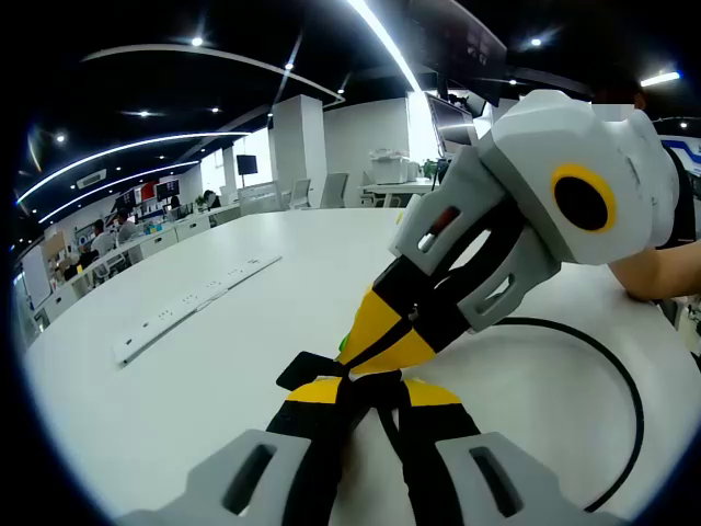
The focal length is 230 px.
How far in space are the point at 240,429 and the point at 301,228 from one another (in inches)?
20.36

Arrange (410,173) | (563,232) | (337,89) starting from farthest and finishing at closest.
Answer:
(337,89), (410,173), (563,232)

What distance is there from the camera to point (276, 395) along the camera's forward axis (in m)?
0.123

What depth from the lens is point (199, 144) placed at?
4.522 meters

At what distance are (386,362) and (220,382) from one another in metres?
0.120

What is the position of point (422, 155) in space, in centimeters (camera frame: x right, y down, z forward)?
(109.0, -222.0, 398.2)

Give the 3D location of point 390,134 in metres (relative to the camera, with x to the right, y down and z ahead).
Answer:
(0.496, -2.714, 4.039)

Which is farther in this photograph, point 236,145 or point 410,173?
point 236,145

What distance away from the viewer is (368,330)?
0.112 m

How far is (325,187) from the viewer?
2.360 m

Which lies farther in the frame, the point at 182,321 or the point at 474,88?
the point at 474,88

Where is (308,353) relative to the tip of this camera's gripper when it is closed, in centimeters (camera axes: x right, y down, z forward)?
(-3.9, 1.0, 3.4)

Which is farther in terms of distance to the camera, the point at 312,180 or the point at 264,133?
the point at 264,133

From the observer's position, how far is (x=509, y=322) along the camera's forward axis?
153mm

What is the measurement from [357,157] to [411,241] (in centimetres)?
490.5

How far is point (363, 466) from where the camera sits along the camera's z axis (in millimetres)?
81

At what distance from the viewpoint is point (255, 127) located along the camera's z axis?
4.561 meters

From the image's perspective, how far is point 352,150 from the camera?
173.63 inches

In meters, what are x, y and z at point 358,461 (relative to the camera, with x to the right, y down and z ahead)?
(-0.003, 0.092, 0.083)

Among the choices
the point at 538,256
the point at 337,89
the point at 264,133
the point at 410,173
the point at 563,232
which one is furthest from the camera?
the point at 264,133

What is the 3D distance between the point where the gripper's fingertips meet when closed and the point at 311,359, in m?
0.046

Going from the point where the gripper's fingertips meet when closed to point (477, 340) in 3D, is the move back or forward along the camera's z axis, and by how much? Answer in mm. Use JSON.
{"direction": "forward", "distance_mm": 30}

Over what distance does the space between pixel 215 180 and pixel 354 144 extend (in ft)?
14.706

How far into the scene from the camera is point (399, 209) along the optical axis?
69.9cm

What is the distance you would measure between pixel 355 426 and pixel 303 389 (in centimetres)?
4.1

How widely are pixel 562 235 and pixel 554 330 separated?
123 millimetres

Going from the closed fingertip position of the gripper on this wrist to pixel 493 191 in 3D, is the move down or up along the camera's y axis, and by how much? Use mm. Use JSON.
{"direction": "up", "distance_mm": 88}
